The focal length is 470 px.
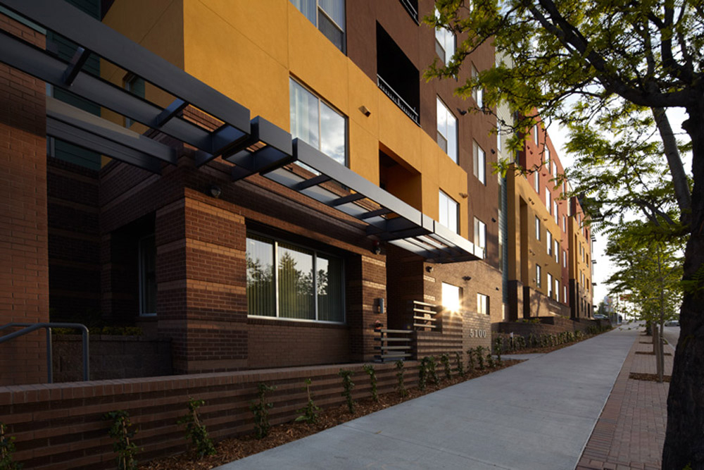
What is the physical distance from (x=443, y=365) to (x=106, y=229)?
30.3 feet

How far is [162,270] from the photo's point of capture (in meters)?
7.89

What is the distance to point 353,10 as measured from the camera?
1251cm

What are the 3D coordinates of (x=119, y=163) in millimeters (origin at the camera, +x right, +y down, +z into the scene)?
(-4748, -1451, 9633)

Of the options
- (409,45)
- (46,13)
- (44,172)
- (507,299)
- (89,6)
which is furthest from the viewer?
(507,299)

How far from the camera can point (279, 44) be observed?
959cm

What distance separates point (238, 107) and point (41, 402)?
4.24m

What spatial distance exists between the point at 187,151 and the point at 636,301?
1532cm

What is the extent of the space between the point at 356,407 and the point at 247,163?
485 cm

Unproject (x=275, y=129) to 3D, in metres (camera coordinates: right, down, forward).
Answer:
(-1.15, -1.59, 7.11)

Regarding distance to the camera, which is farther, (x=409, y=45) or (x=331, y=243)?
(x=409, y=45)

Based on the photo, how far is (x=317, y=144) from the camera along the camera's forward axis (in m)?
10.9

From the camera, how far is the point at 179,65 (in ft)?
25.0

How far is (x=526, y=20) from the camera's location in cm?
587

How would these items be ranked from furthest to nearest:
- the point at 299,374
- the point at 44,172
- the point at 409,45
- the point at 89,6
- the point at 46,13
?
the point at 409,45
the point at 89,6
the point at 299,374
the point at 44,172
the point at 46,13

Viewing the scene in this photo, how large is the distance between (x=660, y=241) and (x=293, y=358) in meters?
7.29

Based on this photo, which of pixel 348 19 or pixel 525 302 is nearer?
pixel 348 19

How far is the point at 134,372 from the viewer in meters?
7.06

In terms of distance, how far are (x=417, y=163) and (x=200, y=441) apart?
11.2 metres

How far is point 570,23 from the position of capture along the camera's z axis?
5895mm

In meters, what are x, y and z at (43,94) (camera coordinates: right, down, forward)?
(-4.05, -1.84, 6.20)

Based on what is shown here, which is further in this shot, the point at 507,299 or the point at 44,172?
the point at 507,299

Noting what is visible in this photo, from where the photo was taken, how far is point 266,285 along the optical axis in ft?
32.0
